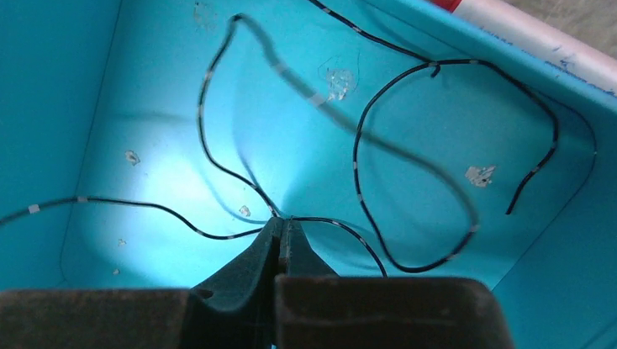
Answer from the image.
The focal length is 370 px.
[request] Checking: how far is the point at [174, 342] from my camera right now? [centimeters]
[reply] About 3.0 cm
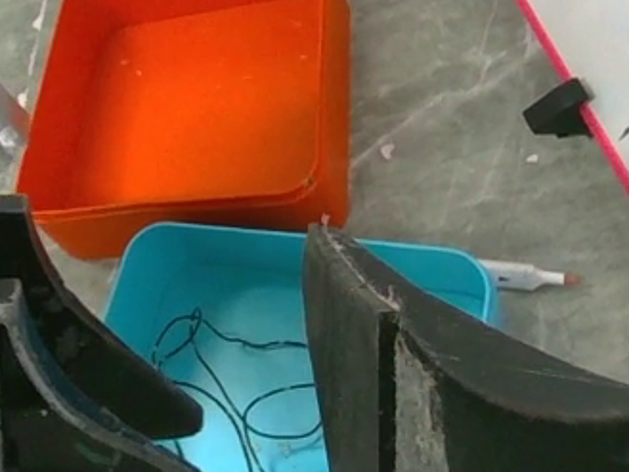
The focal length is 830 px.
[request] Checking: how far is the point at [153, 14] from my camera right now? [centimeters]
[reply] About 56.4 cm
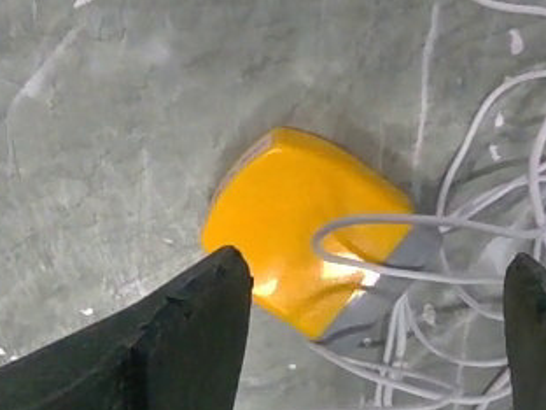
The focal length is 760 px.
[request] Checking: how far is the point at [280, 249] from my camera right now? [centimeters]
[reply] About 18.9 cm
